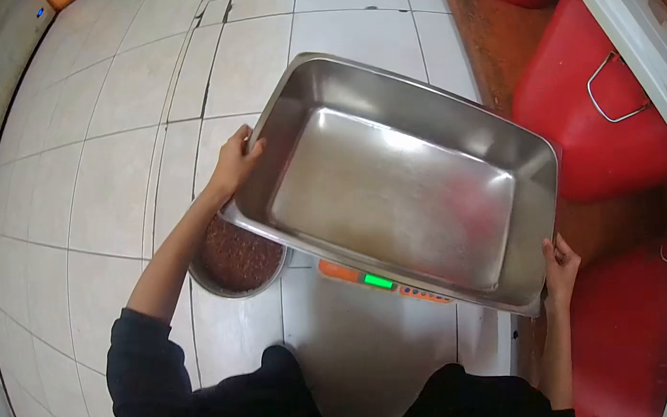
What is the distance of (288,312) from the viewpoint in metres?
0.635

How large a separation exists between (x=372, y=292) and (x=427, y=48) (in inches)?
28.31

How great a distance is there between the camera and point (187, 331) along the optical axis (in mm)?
629

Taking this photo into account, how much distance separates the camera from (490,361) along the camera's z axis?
0.572 metres

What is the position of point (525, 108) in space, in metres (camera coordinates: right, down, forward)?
(0.439, -0.223, 0.539)

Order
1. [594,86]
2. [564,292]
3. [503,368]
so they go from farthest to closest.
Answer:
[503,368] > [564,292] > [594,86]

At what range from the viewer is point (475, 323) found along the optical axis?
60.6cm

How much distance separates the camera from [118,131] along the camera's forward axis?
75.0 cm

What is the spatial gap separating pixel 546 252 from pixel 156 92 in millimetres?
1099

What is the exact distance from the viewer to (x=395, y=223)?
1.839 feet

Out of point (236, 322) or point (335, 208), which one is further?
point (236, 322)

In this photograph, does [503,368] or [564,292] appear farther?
[503,368]

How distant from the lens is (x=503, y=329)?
592mm

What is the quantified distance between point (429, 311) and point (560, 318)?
32.2cm

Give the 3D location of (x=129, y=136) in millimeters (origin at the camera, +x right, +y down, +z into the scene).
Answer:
(-649, -212, 747)

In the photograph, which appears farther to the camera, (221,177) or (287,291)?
(287,291)

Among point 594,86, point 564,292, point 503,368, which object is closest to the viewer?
point 594,86

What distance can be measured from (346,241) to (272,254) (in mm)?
167

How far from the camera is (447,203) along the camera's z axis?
1.868 ft

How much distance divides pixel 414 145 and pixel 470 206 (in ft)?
0.571

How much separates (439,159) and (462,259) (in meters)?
0.213

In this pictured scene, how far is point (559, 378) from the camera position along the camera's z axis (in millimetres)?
283

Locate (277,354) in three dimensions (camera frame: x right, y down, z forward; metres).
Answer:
(-0.125, 0.319, 0.578)
